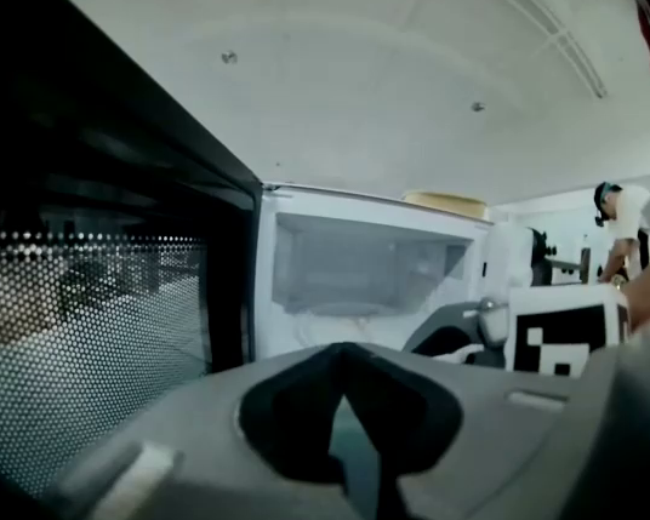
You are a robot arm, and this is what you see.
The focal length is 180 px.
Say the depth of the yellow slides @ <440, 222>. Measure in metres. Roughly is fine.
I don't see any yellow slides in this image.
Find the white ceiling and give the pixel.
<365, 91>
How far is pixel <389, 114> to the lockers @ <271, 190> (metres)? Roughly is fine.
This photo doesn't show any lockers.
Which would the camera see as farther away: pixel <209, 176> or pixel <388, 152>?
I'd go with pixel <388, 152>.
